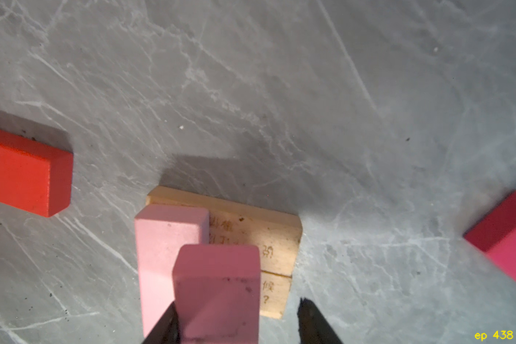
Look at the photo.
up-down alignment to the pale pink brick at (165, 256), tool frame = up 10 millimetres
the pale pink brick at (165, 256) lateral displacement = left 32 millimetres
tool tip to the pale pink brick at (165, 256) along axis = 18 millimetres
